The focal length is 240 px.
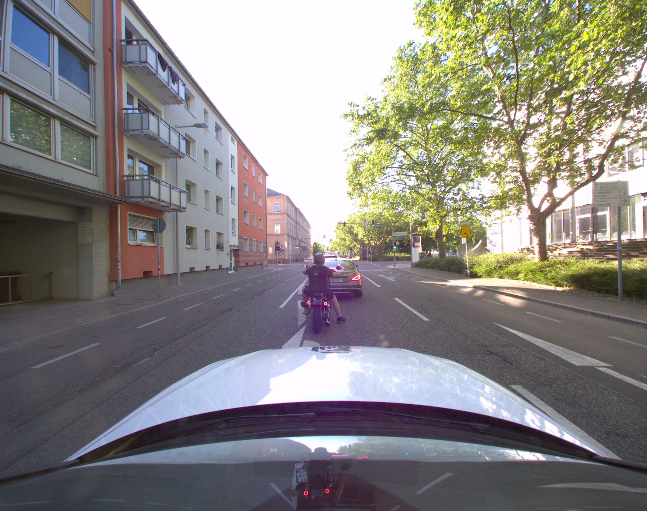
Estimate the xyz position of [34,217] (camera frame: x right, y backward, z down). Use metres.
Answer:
(-9.36, -7.72, -1.14)

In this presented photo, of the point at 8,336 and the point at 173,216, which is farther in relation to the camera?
the point at 173,216

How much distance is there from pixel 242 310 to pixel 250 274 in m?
15.0

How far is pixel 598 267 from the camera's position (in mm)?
8601

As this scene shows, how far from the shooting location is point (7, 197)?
6962mm

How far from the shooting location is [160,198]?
10570 millimetres

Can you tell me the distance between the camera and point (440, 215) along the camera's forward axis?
2056 cm

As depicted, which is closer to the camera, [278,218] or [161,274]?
[161,274]

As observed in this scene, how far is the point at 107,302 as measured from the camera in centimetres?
864

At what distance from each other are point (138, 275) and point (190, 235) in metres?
5.18

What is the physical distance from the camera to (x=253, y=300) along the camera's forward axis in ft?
28.8

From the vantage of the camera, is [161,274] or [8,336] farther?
[161,274]

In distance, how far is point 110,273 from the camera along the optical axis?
9505 millimetres

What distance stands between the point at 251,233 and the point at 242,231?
8.65ft

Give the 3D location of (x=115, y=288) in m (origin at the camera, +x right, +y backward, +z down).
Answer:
(-8.37, -9.53, 1.34)

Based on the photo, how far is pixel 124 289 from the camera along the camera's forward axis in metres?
10.2

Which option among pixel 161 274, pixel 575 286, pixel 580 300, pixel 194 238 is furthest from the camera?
pixel 194 238

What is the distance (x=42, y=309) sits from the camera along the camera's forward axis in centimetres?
733

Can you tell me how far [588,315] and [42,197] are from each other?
15.6 metres

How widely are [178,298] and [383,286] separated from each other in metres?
8.93

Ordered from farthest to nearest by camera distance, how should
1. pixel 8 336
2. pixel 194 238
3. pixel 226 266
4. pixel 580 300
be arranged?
pixel 226 266 > pixel 194 238 > pixel 580 300 > pixel 8 336

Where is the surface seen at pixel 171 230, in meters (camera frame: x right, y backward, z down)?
(-8.35, -12.89, -1.24)

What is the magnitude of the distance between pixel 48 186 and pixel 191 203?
817 cm
